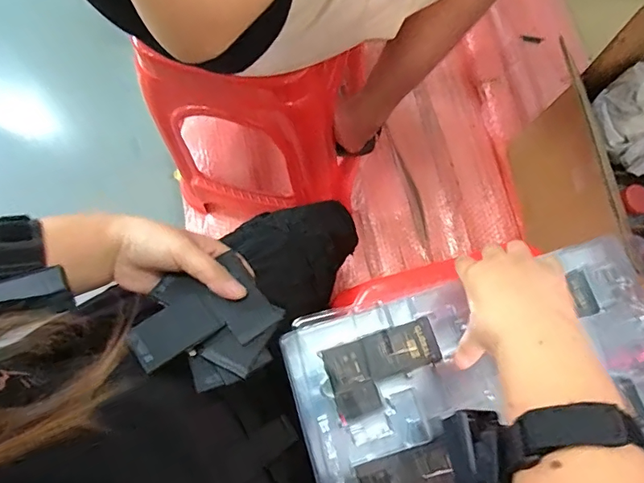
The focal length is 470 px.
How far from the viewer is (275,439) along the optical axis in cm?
39.7

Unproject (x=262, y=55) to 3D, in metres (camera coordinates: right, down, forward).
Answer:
(-0.072, -0.227, 0.580)

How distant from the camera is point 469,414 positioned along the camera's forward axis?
0.291 metres

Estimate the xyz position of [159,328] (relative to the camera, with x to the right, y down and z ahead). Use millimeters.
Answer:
(-122, 66, 357)

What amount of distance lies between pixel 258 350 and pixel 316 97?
45.4cm

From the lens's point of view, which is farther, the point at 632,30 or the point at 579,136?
the point at 579,136

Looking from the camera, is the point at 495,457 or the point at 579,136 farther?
the point at 579,136

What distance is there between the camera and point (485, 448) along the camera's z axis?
27.1 cm

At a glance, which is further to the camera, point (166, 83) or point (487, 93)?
point (487, 93)

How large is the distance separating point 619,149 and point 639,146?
0.092 feet

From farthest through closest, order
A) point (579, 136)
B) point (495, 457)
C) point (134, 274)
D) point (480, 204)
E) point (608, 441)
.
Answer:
point (480, 204) → point (579, 136) → point (134, 274) → point (495, 457) → point (608, 441)

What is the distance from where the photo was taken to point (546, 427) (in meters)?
0.243

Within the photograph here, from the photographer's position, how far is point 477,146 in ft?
3.659

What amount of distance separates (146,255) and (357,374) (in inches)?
8.29

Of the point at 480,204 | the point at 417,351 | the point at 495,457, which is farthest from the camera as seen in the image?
the point at 480,204

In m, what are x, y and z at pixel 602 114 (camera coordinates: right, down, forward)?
(0.469, -0.212, 0.791)

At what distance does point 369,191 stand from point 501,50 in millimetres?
492

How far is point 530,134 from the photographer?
964mm

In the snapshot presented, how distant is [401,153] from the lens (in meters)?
1.150

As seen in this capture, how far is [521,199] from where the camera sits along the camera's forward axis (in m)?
0.973

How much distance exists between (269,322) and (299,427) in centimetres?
12.1

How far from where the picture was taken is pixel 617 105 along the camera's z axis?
779 millimetres

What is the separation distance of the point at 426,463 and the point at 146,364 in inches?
9.62
